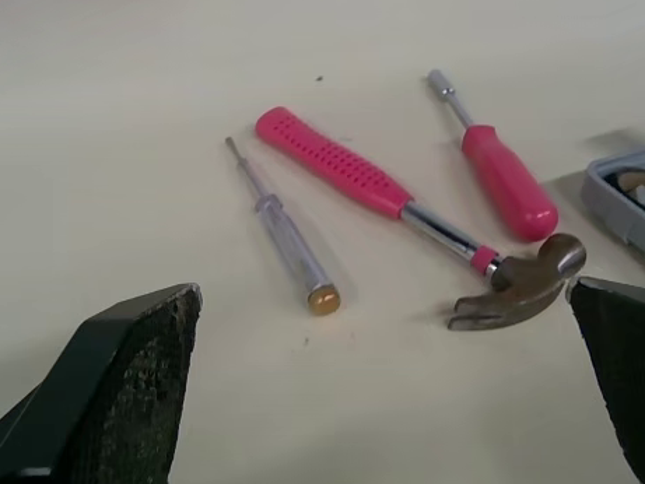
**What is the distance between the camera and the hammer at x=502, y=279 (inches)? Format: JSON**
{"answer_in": 8.6}

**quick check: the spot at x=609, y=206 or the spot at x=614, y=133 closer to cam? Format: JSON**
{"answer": "spot at x=609, y=206"}

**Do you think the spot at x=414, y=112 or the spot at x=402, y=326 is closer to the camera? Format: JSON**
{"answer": "spot at x=402, y=326"}

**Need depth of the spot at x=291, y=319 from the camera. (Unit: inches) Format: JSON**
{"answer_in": 8.3}

